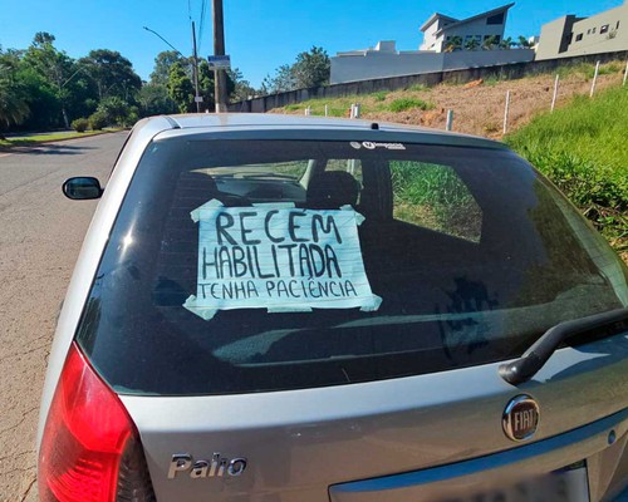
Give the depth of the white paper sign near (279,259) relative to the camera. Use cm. 114.4 centimetres
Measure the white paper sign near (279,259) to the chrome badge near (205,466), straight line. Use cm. 41.2 centimetres
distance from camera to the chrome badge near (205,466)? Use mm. 1064 millimetres
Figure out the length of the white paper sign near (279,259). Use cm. 32.6 centimetres
